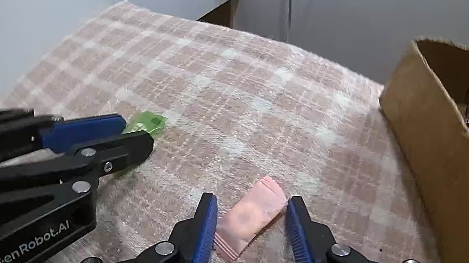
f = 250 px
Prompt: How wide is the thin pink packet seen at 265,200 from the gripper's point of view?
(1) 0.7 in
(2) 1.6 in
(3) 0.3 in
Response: 1

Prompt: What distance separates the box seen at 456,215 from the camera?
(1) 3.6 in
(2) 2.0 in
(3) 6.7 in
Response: 1

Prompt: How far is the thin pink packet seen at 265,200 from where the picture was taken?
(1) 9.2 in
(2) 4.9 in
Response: 2

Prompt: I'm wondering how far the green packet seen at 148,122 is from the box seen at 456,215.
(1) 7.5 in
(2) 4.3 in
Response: 1

